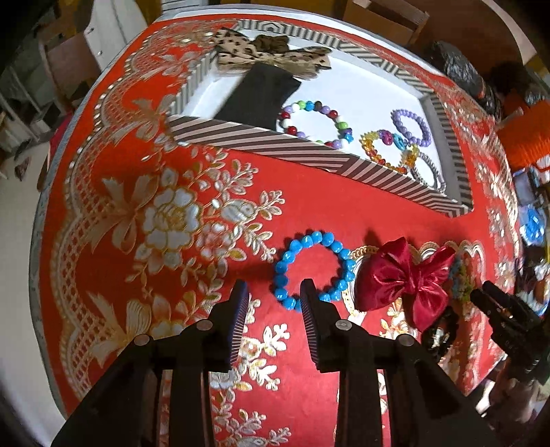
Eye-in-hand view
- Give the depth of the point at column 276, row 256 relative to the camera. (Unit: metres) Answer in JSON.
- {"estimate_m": 0.156}
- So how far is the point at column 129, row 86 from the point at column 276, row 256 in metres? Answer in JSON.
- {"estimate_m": 0.271}
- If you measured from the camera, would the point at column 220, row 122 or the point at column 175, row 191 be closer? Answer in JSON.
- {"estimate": "point at column 220, row 122"}
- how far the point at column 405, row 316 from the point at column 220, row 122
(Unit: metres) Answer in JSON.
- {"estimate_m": 0.230}
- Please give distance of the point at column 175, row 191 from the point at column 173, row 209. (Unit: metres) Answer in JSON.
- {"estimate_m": 0.016}
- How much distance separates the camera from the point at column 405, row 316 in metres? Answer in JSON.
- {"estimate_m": 0.162}
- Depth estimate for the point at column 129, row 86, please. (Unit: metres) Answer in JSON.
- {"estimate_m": 0.169}
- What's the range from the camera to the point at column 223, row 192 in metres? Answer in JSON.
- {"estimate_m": 0.160}
